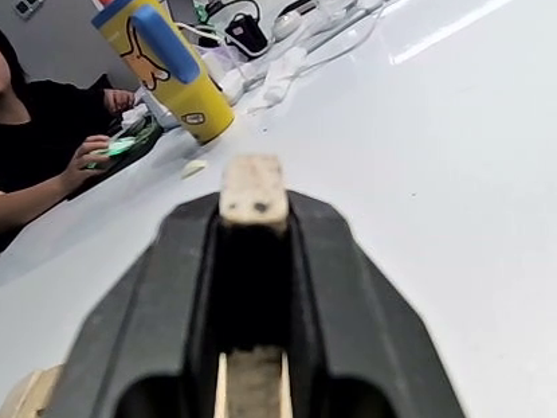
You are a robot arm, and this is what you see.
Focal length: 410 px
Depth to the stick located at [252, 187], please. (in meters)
0.08 m
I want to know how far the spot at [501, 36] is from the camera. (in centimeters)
33 cm
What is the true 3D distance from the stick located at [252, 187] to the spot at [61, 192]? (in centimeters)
87 cm
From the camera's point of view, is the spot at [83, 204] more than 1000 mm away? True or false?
false
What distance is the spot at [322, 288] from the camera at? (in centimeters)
6 cm
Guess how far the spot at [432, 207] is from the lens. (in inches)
9 in
